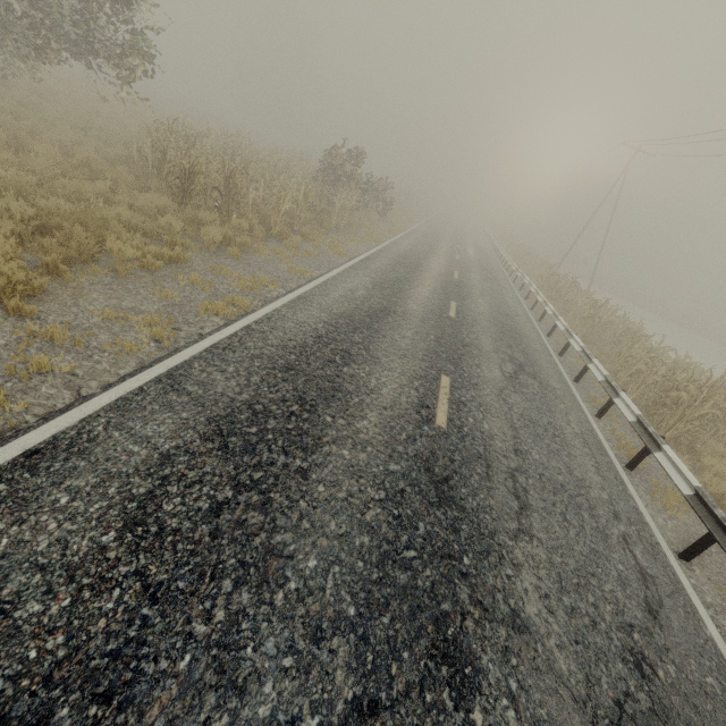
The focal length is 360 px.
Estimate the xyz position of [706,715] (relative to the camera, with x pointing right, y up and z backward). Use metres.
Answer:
(3.08, -3.16, -3.26)

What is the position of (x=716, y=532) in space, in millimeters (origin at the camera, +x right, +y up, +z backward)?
(4726, -2268, -4855)

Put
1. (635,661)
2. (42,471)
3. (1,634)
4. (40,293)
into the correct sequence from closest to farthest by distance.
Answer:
1. (1,634)
2. (42,471)
3. (635,661)
4. (40,293)

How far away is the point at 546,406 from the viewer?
25.5 ft

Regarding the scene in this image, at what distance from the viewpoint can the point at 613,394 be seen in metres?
8.32

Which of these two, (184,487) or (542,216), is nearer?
(184,487)

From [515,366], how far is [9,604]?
9.23 m

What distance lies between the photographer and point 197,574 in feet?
8.73

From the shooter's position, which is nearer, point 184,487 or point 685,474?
point 184,487

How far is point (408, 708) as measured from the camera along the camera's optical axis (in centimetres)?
243

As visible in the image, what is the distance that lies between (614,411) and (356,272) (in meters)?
8.24

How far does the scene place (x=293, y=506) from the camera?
3.41 m

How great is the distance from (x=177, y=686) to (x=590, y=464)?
261 inches

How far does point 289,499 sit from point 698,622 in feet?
16.3

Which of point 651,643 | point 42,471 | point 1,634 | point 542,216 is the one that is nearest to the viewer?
point 1,634

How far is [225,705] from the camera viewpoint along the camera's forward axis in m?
2.13

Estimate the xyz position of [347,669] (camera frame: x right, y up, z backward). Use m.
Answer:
(-0.10, -2.10, -2.49)

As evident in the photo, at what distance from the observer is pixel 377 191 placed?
24297 mm

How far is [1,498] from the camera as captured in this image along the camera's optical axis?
8.77 feet

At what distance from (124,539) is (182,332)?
136 inches

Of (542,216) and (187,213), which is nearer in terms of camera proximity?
(187,213)
